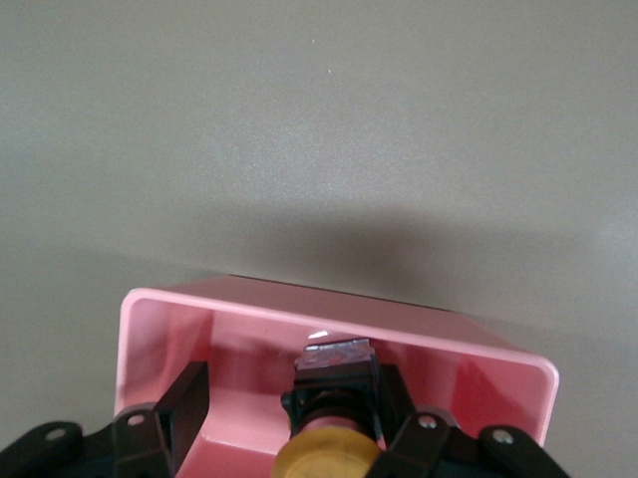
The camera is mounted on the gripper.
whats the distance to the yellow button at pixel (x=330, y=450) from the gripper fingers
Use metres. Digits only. 0.054
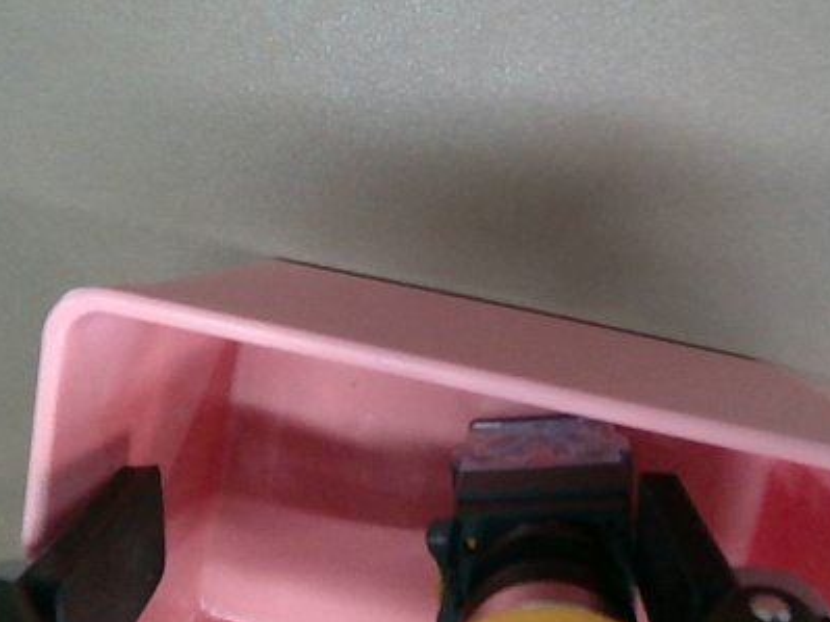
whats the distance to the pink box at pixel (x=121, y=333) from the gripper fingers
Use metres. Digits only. 0.066
